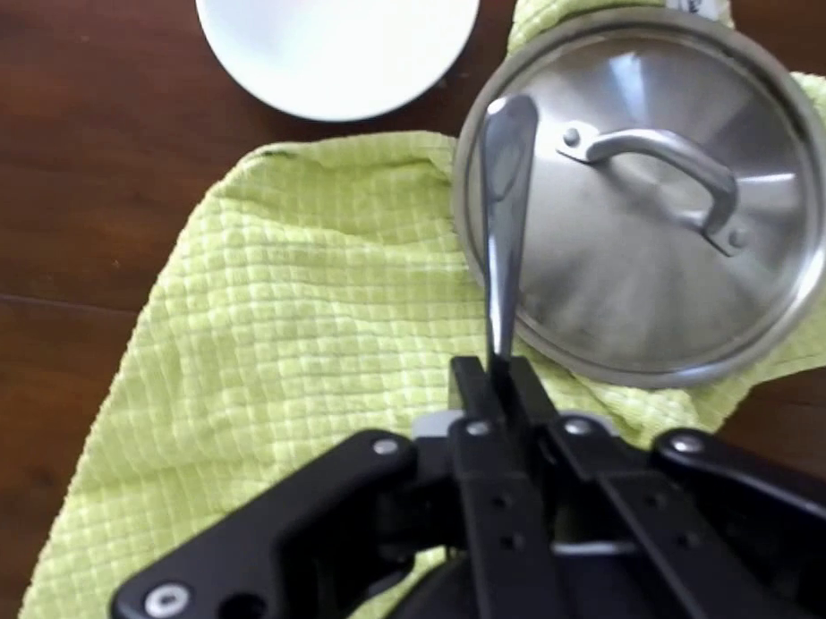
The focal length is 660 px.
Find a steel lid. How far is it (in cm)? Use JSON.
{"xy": [646, 197], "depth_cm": 32.6}
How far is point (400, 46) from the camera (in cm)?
33.0
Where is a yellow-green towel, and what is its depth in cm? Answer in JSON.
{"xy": [297, 314], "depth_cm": 31.1}
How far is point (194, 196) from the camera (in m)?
0.35
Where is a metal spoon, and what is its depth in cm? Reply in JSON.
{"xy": [506, 197], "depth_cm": 15.7}
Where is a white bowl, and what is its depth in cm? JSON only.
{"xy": [337, 54], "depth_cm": 33.6}
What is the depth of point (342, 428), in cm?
30.2
